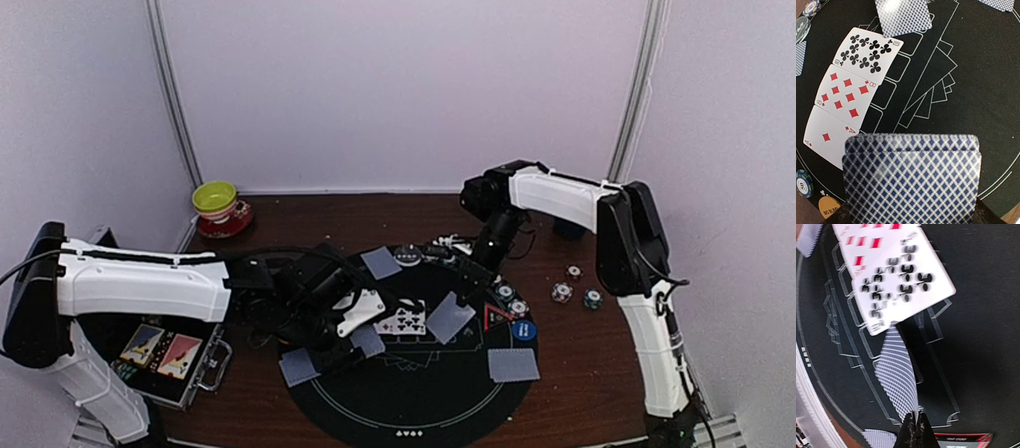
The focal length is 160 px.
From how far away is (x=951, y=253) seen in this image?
0.097 meters

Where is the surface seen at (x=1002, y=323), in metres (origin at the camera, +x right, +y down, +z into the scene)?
(0.061, -0.008, 0.090)

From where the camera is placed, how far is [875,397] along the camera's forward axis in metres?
0.169

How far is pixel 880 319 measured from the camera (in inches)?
5.43

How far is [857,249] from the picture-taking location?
0.138m

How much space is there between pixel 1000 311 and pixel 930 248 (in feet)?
0.216

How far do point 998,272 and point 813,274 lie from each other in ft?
0.766

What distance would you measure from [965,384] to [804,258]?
293mm

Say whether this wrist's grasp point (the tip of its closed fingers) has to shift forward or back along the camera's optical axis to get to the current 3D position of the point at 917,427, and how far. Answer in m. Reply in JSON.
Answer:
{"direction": "back", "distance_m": 0.018}

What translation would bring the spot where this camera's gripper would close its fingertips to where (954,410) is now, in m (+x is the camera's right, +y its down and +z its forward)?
(0.034, 0.010, 0.028)

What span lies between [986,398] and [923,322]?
77mm

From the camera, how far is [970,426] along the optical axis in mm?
115

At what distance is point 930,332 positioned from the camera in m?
0.118

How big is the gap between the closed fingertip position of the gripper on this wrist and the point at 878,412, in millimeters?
98

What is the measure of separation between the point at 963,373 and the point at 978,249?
89 millimetres

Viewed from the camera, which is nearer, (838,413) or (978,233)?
(978,233)

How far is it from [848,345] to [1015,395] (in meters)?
0.171

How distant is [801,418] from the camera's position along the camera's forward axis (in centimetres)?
45.0

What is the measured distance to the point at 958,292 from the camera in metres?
0.101

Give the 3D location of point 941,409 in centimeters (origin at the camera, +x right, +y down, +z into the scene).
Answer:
(2.9, 6.5, 12.7)

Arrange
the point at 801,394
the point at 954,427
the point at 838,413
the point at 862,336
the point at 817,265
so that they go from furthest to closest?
the point at 801,394 → the point at 838,413 → the point at 817,265 → the point at 862,336 → the point at 954,427

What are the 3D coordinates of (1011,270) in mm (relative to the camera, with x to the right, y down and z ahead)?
(65, -41, 79)

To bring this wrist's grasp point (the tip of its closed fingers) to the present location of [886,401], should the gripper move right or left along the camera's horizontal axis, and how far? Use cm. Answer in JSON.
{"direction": "left", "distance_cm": 2.9}

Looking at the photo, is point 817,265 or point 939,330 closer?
point 939,330

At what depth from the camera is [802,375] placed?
0.305 m

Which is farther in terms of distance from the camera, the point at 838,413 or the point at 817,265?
the point at 838,413

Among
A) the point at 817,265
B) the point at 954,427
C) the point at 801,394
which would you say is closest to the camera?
the point at 954,427
